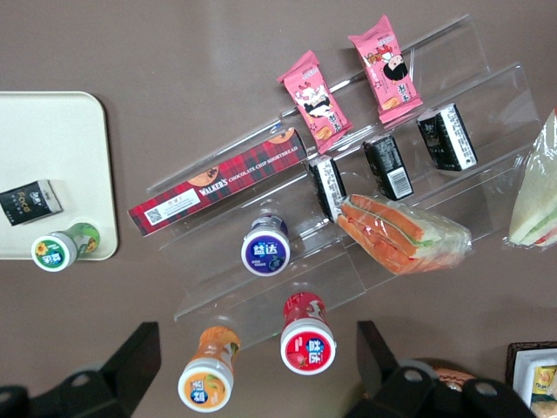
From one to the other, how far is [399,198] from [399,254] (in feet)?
0.369

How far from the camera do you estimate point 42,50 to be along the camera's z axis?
492 millimetres

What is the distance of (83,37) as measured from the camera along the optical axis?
0.488 metres

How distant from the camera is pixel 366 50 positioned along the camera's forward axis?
0.423 meters

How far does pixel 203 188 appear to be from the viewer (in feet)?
1.367

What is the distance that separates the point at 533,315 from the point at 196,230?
1.907 feet

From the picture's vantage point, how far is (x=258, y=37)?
1.588 feet

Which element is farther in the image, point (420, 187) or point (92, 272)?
point (92, 272)

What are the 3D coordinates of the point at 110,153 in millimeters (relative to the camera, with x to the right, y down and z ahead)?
(-268, -87, 522)

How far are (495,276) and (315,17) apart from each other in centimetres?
49.8

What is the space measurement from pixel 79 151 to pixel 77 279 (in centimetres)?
21.5

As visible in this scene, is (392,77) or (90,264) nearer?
(392,77)

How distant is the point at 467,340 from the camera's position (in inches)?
22.62

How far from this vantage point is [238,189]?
1.368 feet

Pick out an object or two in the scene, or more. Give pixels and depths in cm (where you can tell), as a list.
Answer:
- tray (52, 157): 52.2 cm
- acrylic shelf (327, 272)

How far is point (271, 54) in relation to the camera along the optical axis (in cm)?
48.8

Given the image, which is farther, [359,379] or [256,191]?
[359,379]

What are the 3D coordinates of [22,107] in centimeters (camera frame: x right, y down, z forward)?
(-39.7, -15.6, 50.7)
